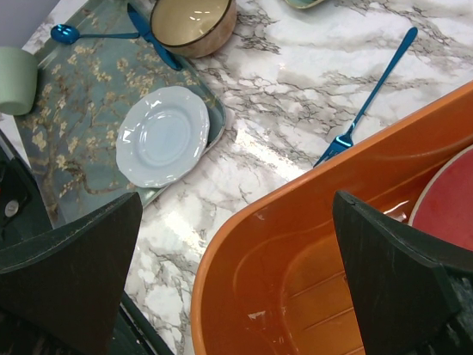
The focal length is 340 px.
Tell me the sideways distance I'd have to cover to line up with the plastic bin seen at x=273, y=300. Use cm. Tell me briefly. 2.8 centimetres right or so.
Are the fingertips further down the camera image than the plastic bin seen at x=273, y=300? No.
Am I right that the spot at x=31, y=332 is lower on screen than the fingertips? Yes.
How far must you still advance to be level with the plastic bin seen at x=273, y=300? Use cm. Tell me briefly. Approximately 1.7 centimetres.
